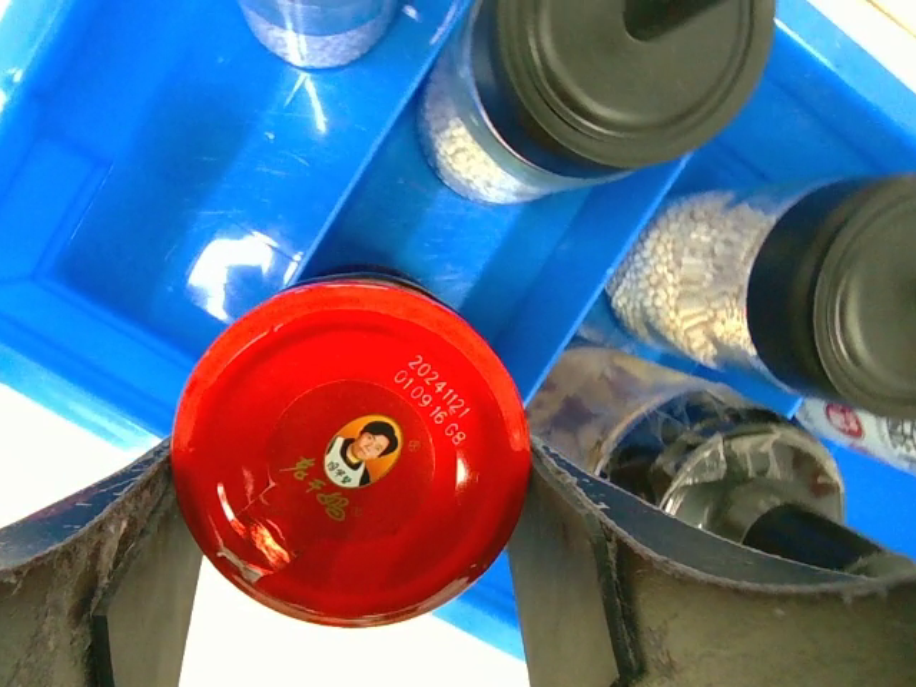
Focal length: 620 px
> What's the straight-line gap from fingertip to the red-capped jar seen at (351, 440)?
Roughly 3.9 centimetres.
